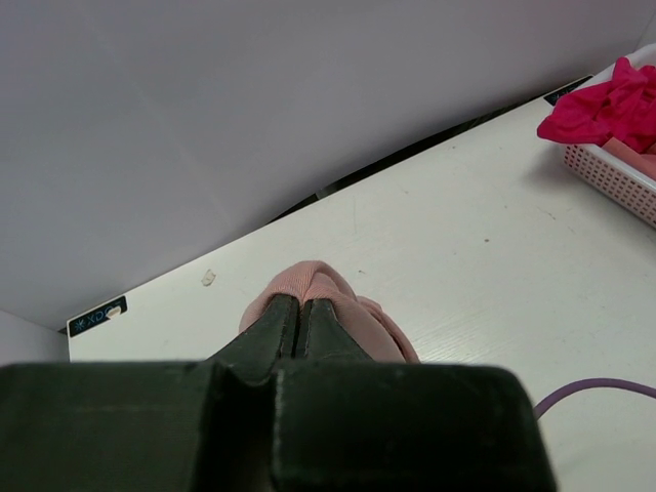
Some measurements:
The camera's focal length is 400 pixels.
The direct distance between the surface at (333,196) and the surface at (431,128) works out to twenty-three centimetres.
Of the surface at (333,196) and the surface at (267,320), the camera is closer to the surface at (267,320).
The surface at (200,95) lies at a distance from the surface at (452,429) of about fifty-seven centimetres.
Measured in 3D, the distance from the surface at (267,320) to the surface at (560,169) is seventy-three centimetres.
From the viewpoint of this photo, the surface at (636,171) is fifty-four centimetres away.
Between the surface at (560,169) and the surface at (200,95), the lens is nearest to the surface at (200,95).
